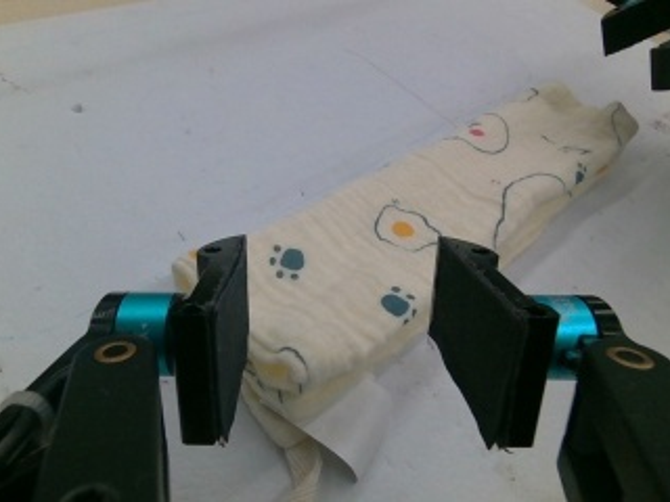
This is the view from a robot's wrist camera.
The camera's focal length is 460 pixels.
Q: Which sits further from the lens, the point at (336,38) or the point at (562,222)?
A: point at (336,38)
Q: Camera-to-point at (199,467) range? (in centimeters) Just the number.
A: 14.5
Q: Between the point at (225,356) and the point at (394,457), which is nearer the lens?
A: point at (225,356)
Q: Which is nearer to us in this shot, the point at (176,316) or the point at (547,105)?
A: point at (176,316)
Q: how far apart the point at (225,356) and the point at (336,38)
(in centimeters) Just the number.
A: 31.5
